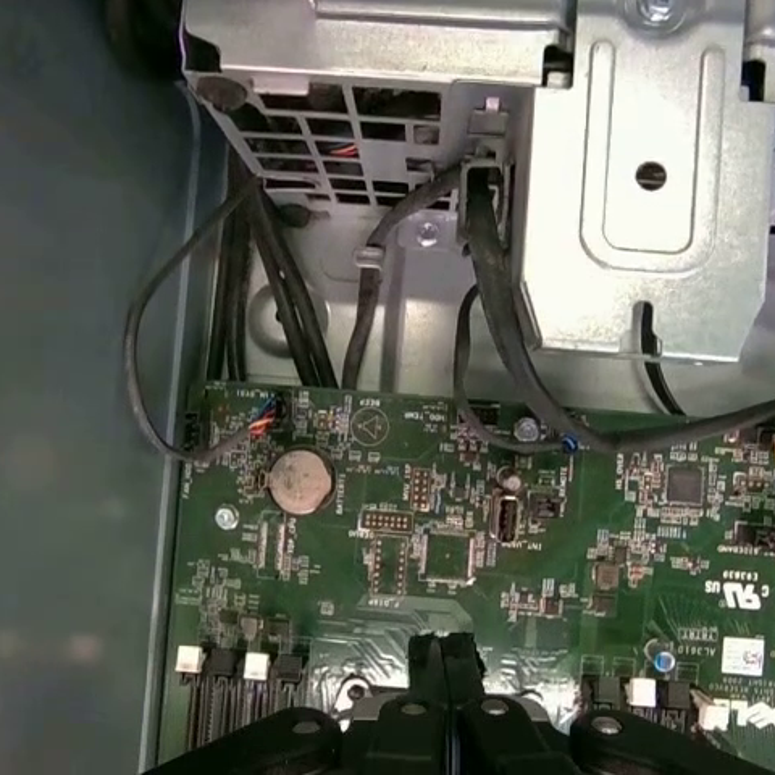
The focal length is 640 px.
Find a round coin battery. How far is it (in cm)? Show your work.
Location: (301, 478)
Edge pixels: (297, 451), (305, 514)
Apparent span = sqrt((305 - 297)**2 + (514 - 451)**2) = 64 px
Physical span ~ 2.0 cm
Depth = focal length * physical span / apparent span = 640 * 2.0 / 64 = 20.0 cm
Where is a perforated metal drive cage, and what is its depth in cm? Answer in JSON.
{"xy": [648, 212], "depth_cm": 12.5}
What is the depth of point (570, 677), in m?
0.203
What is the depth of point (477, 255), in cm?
14.0
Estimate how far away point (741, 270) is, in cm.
12.5
